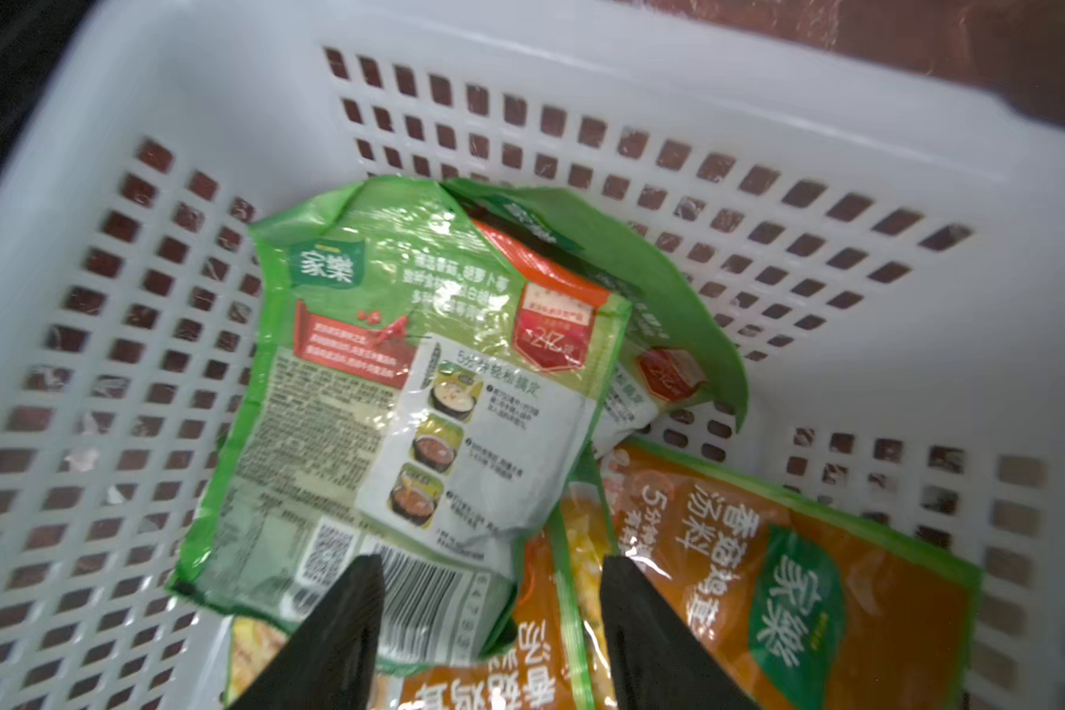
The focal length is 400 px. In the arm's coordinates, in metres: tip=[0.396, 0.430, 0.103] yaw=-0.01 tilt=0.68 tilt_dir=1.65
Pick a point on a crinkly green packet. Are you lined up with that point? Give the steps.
Crinkly green packet: at (437, 356)
Going straight down, the gripper lands at: (497, 548)
Gap right in the image ≈ -0.021 m
Gap up in the image ≈ 0.056 m
Image right, in the arm's axes = (cos(yaw), sin(yaw)) = (cos(-0.01), sin(-0.01)) = (1.000, -0.010)
Image up, in the arm's axes = (-sin(yaw), cos(yaw)) = (0.010, 1.000)
Move = gap right * image right + gap up * image up = -0.021 * (1.000, -0.010) + 0.056 * (0.010, 1.000) = (-0.020, 0.056) m
Target = tip + move = (0.396, 0.430) + (-0.020, 0.056) = (0.376, 0.486) m
Length of the move = sqrt((-0.020)^2 + 0.056^2) = 0.059 m
Lined up (within 0.02 m)? 0.059 >= 0.02, so no
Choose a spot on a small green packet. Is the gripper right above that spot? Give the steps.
Small green packet: at (678, 365)
Going straight down, the gripper lands at: (497, 548)
Gap right in the image ≈ 0.068 m
Gap up in the image ≈ 0.057 m
Image right, in the arm's axes = (cos(yaw), sin(yaw)) = (cos(-0.01), sin(-0.01)) = (1.000, -0.010)
Image up, in the arm's axes = (-sin(yaw), cos(yaw)) = (0.010, 1.000)
Move = gap right * image right + gap up * image up = 0.068 * (1.000, -0.010) + 0.057 * (0.010, 1.000) = (0.069, 0.056) m
Target = tip + move = (0.396, 0.430) + (0.069, 0.056) = (0.465, 0.486) m
Length of the move = sqrt(0.069^2 + 0.056^2) = 0.089 m
Lined up (within 0.02 m)? 0.089 >= 0.02, so no
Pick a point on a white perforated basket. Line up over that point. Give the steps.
White perforated basket: at (848, 196)
Going straight down, the gripper lands at: (497, 548)
Gap right in the image ≈ 0.084 m
Gap up in the image ≈ 0.082 m
Image right, in the arm's axes = (cos(yaw), sin(yaw)) = (cos(-0.01), sin(-0.01)) = (1.000, -0.010)
Image up, in the arm's axes = (-sin(yaw), cos(yaw)) = (0.010, 1.000)
Move = gap right * image right + gap up * image up = 0.084 * (1.000, -0.010) + 0.082 * (0.010, 1.000) = (0.085, 0.081) m
Target = tip + move = (0.396, 0.430) + (0.085, 0.081) = (0.481, 0.511) m
Length of the move = sqrt(0.085^2 + 0.081^2) = 0.117 m
Lined up before moving (within 0.02 m)? 0.117 >= 0.02, so no
